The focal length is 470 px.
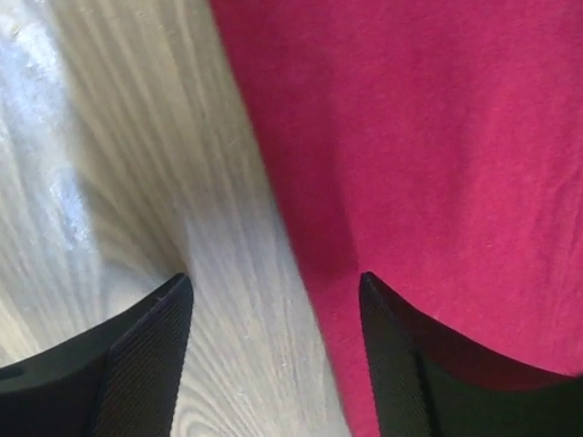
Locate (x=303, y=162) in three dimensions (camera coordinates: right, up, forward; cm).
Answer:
(0.3, 1.6, 13.6)

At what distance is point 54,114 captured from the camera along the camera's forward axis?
113 millimetres

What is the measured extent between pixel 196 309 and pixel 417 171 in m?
0.084

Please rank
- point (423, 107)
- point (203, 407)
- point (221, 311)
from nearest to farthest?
point (423, 107), point (221, 311), point (203, 407)

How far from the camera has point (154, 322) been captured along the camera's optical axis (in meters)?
0.107

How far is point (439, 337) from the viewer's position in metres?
0.092

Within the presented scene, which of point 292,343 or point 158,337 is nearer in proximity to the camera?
point 158,337

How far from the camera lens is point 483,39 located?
0.128 meters

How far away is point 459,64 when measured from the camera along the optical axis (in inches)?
5.13

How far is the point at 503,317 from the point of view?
0.196 meters

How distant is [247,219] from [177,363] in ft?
0.148

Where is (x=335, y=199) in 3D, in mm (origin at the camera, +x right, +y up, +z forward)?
(14, 6, 145)

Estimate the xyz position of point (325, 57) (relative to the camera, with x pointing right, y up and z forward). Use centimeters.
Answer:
(0.9, 4.1, 12.1)

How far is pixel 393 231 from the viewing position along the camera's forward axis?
157 millimetres

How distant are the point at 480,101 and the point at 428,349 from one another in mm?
85

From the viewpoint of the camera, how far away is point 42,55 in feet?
0.348

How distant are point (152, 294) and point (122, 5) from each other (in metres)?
0.071

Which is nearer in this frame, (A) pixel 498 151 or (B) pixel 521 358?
(A) pixel 498 151

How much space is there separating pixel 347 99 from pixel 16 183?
0.294 ft

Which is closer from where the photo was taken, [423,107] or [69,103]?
[69,103]

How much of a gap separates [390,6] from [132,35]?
2.47 inches

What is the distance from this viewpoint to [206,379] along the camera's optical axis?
0.176 m

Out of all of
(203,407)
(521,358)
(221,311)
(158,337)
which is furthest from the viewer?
(521,358)
